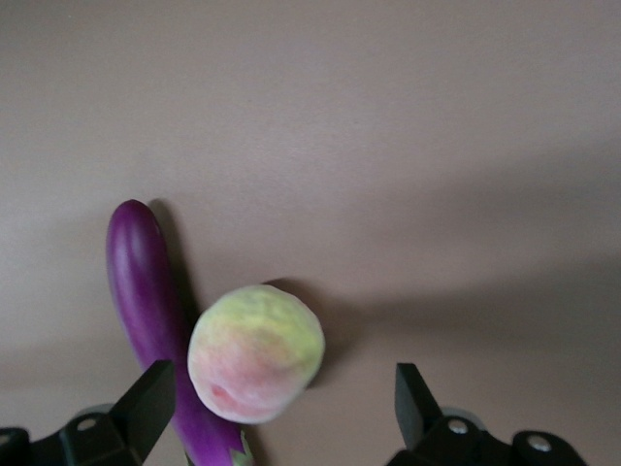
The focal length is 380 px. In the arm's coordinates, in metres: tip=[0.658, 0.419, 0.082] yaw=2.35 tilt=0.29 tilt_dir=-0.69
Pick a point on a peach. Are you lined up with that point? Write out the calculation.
Peach: at (257, 344)
Where the gripper would land: (318, 327)
Gap right in the picture ~ -0.025 m
Gap up in the picture ~ 0.001 m
Picture right, in the arm's axes = (cos(yaw), sin(yaw)) = (cos(2.35), sin(2.35)) = (-0.703, 0.711)
Picture up, in the arm's axes = (-sin(yaw), cos(yaw)) = (-0.711, -0.703)
Move = gap right * picture right + gap up * picture up = -0.025 * (-0.703, 0.711) + 0.001 * (-0.711, -0.703) = (0.017, -0.018) m
Target = tip + move = (0.658, 0.419) + (0.017, -0.018) = (0.675, 0.401) m
Length of the move = sqrt(0.017**2 + (-0.018)**2) = 0.025 m
Lined up (within 0.02 m)? 0.025 >= 0.02, so no
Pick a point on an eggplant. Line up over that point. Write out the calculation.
Eggplant: at (147, 303)
Where the gripper would land: (318, 327)
Gap right in the picture ~ -0.105 m
Gap up in the picture ~ 0.009 m
Picture right, in the arm's axes = (cos(yaw), sin(yaw)) = (cos(2.35), sin(2.35)) = (-0.703, 0.711)
Picture up, in the arm's axes = (-sin(yaw), cos(yaw)) = (-0.711, -0.703)
Move = gap right * picture right + gap up * picture up = -0.105 * (-0.703, 0.711) + 0.009 * (-0.711, -0.703) = (0.067, -0.081) m
Target = tip + move = (0.658, 0.419) + (0.067, -0.081) = (0.725, 0.338) m
Length of the move = sqrt(0.067**2 + (-0.081)**2) = 0.105 m
Lined up to begin with (within 0.02 m)? 0.105 >= 0.02, so no
